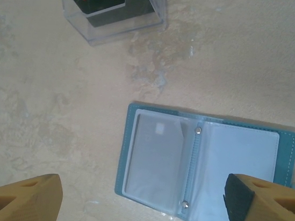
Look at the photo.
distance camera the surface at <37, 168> 30.3 cm
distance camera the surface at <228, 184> 9.3 cm
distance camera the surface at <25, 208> 6.8 cm
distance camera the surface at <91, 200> 25.9 cm
